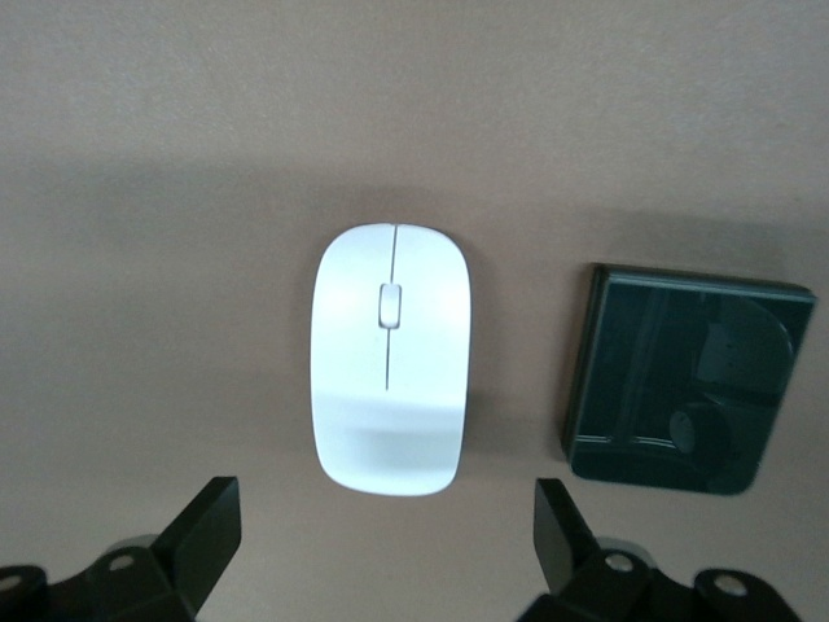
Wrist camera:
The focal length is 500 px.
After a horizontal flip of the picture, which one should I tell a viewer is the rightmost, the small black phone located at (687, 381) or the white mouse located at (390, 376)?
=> the white mouse
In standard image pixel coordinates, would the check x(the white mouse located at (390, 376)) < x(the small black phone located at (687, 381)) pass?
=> yes
